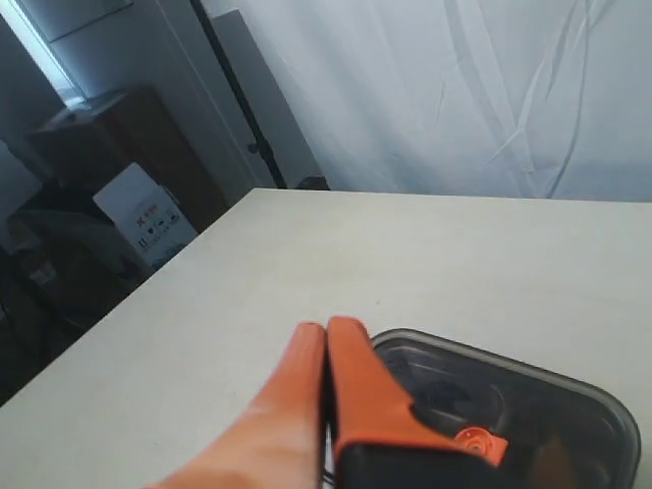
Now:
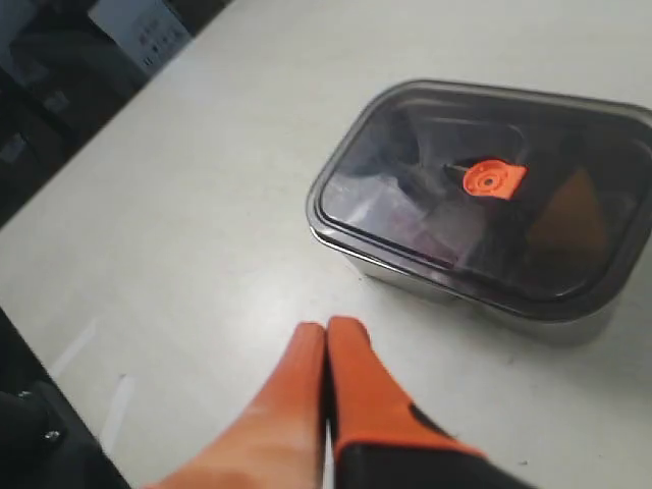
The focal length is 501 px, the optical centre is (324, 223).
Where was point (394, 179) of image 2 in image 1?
hidden
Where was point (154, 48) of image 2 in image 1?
[150, 230]
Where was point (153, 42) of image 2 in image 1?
[150, 224]
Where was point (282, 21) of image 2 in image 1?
[279, 234]
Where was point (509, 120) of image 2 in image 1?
[490, 379]
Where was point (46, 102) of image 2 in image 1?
[33, 273]
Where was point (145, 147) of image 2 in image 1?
[137, 345]
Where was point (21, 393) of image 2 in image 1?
out of view
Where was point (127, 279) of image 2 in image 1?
out of view
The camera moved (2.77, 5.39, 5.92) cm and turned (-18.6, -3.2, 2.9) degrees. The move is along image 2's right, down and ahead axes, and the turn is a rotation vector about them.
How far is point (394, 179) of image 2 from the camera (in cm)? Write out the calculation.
Same point in image 1: hidden, so can't triangulate
Estimated depth: about 35.4 cm
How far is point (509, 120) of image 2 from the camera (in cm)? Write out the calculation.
Same point in image 1: (490, 379)
Lens distortion: small
With the camera's turn undone = (490, 379) rotated by (18.6, 3.2, -2.9) degrees = (517, 204)
Disparity in y = 204 - 120 = 84 px
Pixels from centre = 204 - 223 = -19 px
Depth = (focal length * move down - pixels from centre * move ahead) / disparity = (501 * 5.39 - (-19) * 5.92) / 84 = (2700.39 - (-112.48)) / 84 = 2812.87 / 84 = 33.5 cm
